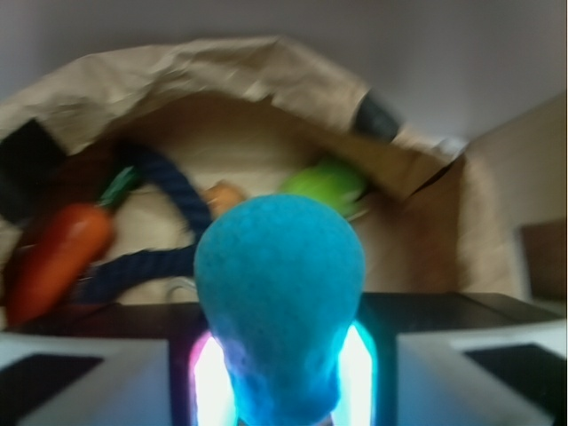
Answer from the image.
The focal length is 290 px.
From the camera, how far is the surface at (x=47, y=121)? Roughly is fine. Answer in a sentence. Answer: The distance from the camera to the surface at (x=47, y=121) is 105 millimetres.
The surface at (x=118, y=216) is less than 100 millimetres from camera, true? (yes/no) Answer: no
what is distance of the surface at (x=190, y=121) to the camera
Roughly is fine. Answer in a sentence. Answer: Seen from the camera, the surface at (x=190, y=121) lies at a depth of 176 millimetres.
Estimate the camera's range to the surface at (x=354, y=138). Roughly is fine. Answer in a sentence. Answer: The camera's distance to the surface at (x=354, y=138) comes out to 139 millimetres.
Tell which is farther away: the surface at (x=114, y=88) or the surface at (x=263, y=177). Answer in a sentence. Answer: Of the surface at (x=114, y=88) and the surface at (x=263, y=177), the camera is farther from the surface at (x=263, y=177).
distance from camera to the surface at (x=87, y=121)? Roughly is fine. Answer in a sentence. Answer: Looking through the camera, the surface at (x=87, y=121) is about 115 millimetres away.
